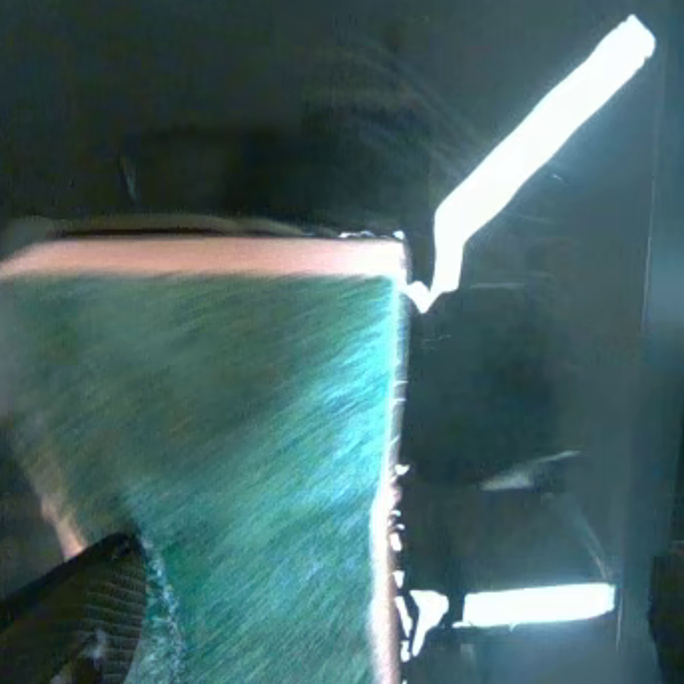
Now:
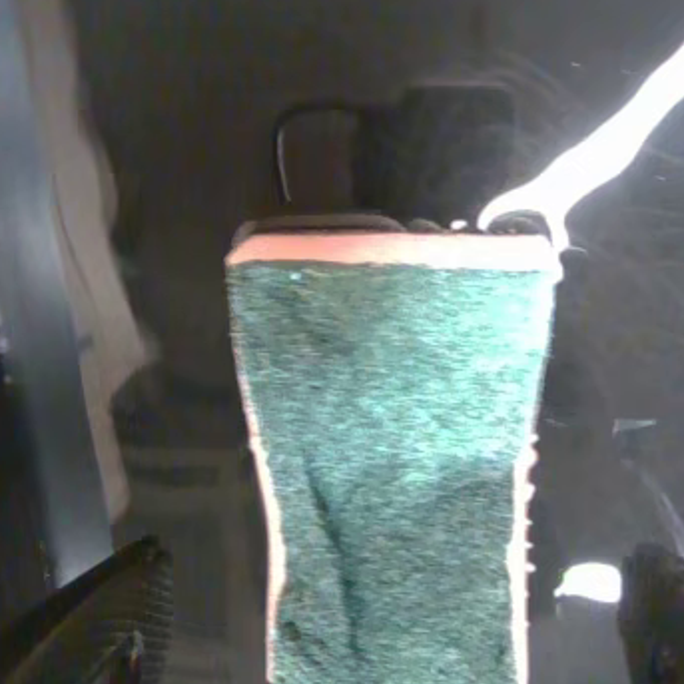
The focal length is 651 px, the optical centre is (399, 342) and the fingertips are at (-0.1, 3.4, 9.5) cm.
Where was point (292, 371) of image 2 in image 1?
[82, 410]
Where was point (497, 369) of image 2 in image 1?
[341, 396]
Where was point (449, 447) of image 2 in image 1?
[288, 492]
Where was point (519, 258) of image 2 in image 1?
[361, 263]
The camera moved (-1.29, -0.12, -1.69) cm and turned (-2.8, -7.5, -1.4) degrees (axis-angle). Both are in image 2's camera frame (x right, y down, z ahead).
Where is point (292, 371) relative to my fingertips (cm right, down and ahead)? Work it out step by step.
Same point in image 1: (82, 410)
Lens distortion: small
With the camera's turn undone = (82, 410) rotated by (2.8, 7.5, 1.4) degrees = (181, 369)
Disparity in x = 181 - 292 = -111 px
Pixels from centre = 181 - 399 = -218 px
Depth = (focal length * move right - pixels from centre * move ahead) / disparity = (651 * (-1.29) - (-218) * (-1.69)) / (-111) = (-839.79 - 368.42) / (-111) = -1208.21 / (-111) = 10.9 cm
Right of the camera = (x - centre x) * depth / focal length = (292 - 399) * 10.9 / 651 = -1.8 cm
Down from the camera = (y - centre y) * depth / focal length = (371 - 342) * 10.9 / 651 = 0.5 cm
Offset = (right, down, depth) - fingertips = (-1.8, 0.5, 10.9) - (-0.1, 3.4, 9.5) = (-1.7, -2.9, 1.4) cm
Between the fingers? no
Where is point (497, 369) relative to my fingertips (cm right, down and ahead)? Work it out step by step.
Same point in image 1: (341, 396)
Lens distortion: small
With the camera's turn undone = (341, 396) rotated by (2.8, 7.5, 1.4) degrees = (426, 364)
Disparity in x = 426 - 497 = -71 px
Pixels from centre = 426 - 399 = 27 px
Depth = (focal length * move right - pixels from centre * move ahead) / disparity = (651 * (-1.29) - 27 * (-1.69)) / (-71) = (-839.79 - (-45.63)) / (-71) = -794.16 / (-71) = 11.2 cm
Right of the camera = (x - centre x) * depth / focal length = (497 - 399) * 11.2 / 651 = 1.7 cm
Down from the camera = (y - centre y) * depth / focal length = (369 - 342) * 11.2 / 651 = 0.5 cm
Offset = (right, down, depth) - fingertips = (1.7, 0.5, 11.2) - (-0.1, 3.4, 9.5) = (1.8, -2.9, 1.7) cm
Between the fingers? no
